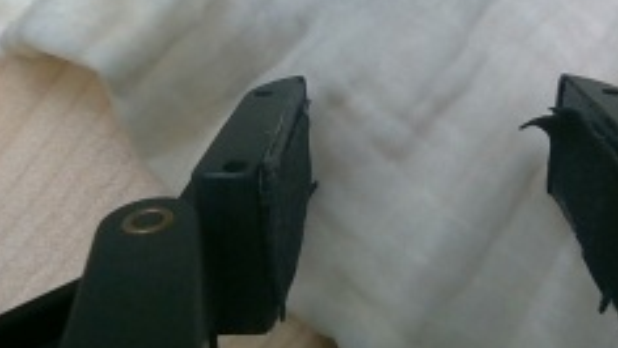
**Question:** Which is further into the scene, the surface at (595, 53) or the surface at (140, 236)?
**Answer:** the surface at (595, 53)

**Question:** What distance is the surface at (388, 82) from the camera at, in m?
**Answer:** around 0.115 meters

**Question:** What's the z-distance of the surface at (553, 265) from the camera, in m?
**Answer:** around 0.104 meters

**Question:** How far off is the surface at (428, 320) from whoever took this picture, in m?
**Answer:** around 0.104 meters

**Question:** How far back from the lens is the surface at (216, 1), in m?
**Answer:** around 0.113 meters

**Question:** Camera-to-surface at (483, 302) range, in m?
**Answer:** around 0.104 meters

